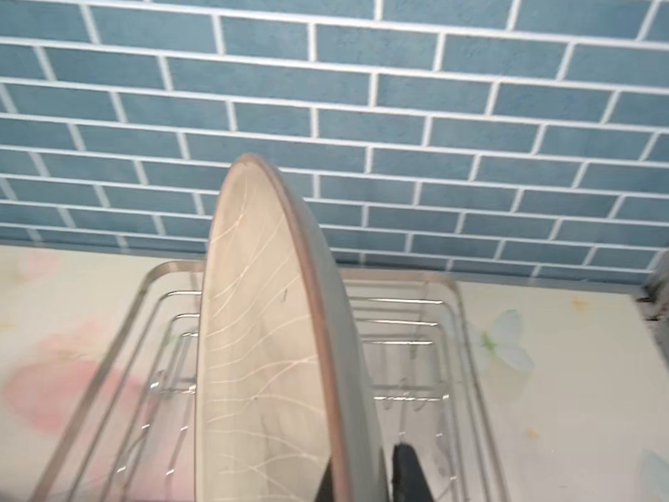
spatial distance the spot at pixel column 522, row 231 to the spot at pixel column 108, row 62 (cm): 51.8
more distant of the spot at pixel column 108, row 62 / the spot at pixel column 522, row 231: spot at pixel column 522, row 231
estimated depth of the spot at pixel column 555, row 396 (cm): 45.5
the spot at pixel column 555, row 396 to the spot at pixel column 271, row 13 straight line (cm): 47.5
